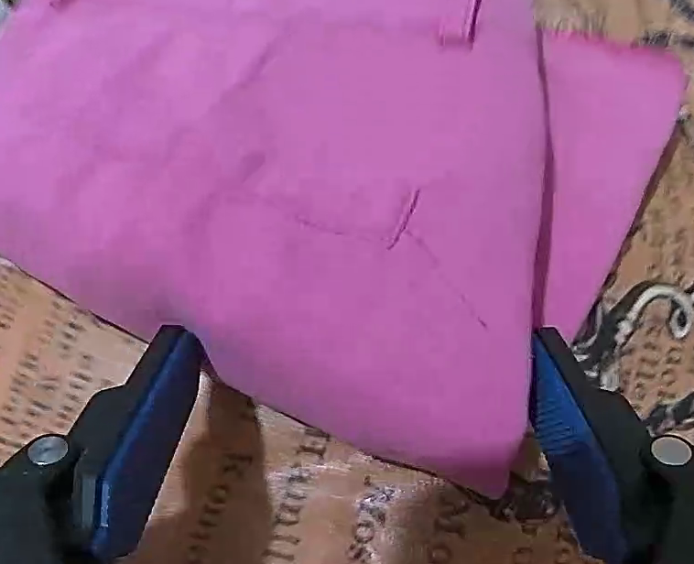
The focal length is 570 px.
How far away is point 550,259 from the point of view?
132mm

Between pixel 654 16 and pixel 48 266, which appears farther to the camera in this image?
pixel 654 16

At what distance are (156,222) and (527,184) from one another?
0.293 ft

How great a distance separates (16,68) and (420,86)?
14.5 cm

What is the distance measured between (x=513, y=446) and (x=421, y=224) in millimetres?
51

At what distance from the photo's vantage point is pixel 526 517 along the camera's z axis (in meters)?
0.114

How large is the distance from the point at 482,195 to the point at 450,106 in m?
0.027

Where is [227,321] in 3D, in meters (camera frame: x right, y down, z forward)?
(-0.026, 0.009, 0.120)

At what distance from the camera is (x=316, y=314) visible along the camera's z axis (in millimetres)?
117

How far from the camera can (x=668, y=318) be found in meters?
0.134

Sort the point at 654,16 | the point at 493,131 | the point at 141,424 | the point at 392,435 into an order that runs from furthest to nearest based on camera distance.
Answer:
the point at 654,16 > the point at 493,131 > the point at 392,435 > the point at 141,424

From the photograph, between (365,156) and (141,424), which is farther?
(365,156)

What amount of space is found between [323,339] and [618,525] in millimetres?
68

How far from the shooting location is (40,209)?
142mm

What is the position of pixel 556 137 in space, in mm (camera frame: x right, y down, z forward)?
(57, -38, 142)

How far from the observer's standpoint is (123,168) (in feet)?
0.463

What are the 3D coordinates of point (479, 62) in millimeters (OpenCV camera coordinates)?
(36, -59, 142)

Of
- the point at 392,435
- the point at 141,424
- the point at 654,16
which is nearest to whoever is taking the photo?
the point at 141,424

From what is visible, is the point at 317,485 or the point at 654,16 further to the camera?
the point at 654,16

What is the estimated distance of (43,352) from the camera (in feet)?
0.457

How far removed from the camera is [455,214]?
0.402ft

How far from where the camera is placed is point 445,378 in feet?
0.356

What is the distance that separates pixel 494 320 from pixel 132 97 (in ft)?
0.390
